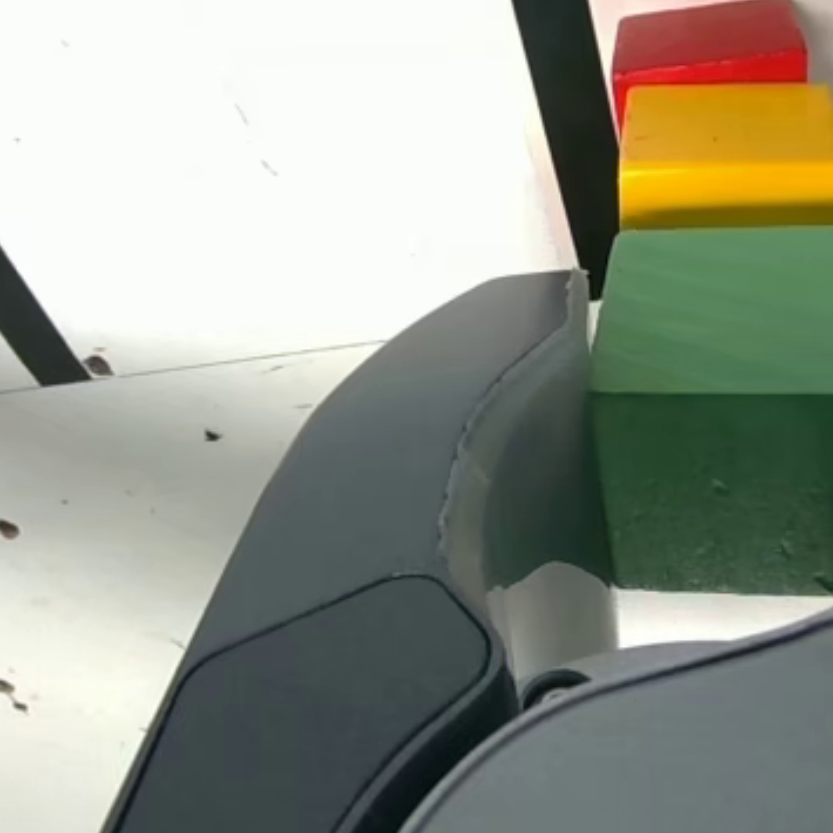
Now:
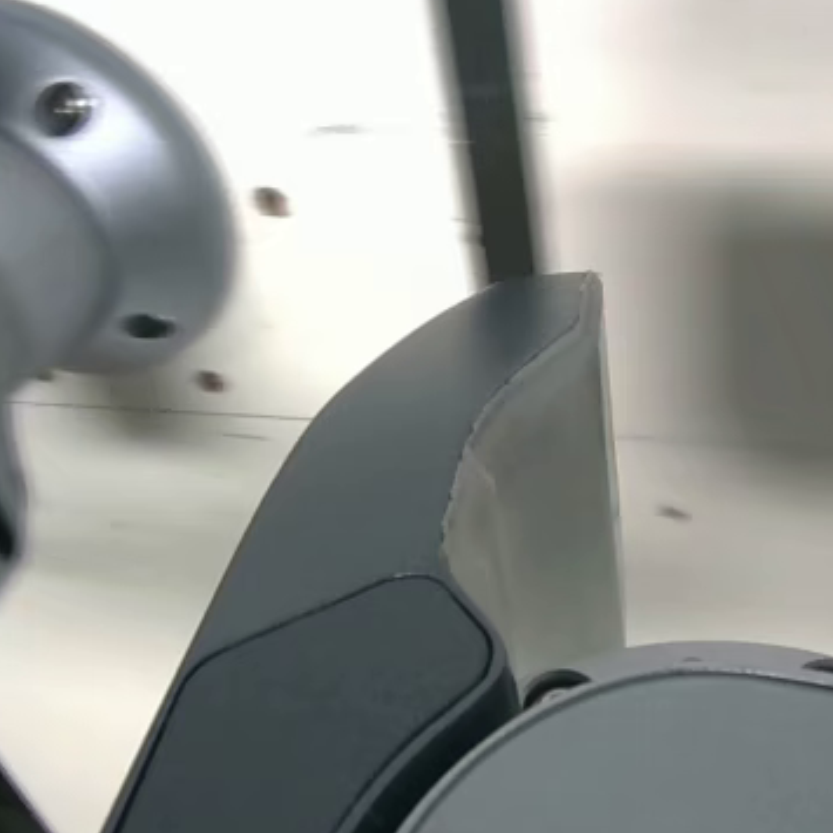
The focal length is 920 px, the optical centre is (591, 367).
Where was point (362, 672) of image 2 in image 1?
on the gripper
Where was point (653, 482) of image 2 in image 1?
[185, 410]
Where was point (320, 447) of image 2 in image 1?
on the gripper
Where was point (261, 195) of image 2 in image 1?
out of view
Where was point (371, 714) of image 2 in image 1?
on the gripper
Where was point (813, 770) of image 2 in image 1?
on the gripper
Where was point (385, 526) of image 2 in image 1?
on the gripper
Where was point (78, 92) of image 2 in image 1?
out of view
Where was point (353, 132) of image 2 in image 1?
out of view
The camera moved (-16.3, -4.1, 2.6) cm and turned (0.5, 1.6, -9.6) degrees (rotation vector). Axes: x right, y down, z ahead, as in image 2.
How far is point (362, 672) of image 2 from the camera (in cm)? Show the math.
Match in image 1: it moves with the camera, so can't triangulate
Depth by eye ~ 6.8 cm
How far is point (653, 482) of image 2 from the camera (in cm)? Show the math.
Match in image 1: (185, 410)
Lens distortion: small
Without the rotation = (185, 410) rotated by (-0.5, -1.6, 9.6) degrees = (152, 347)
Shift in x = 152 - 653 = -501 px
Pixels from centre = 152 - 591 = -439 px
Depth = (focal length * move right - pixels from centre * move ahead) / shift = (920 * (-16.3) - (-439) * 2.6) / (-501) = (-14996 - (-1141.4)) / (-501) = -13854.6 / (-501) = 27.7 cm
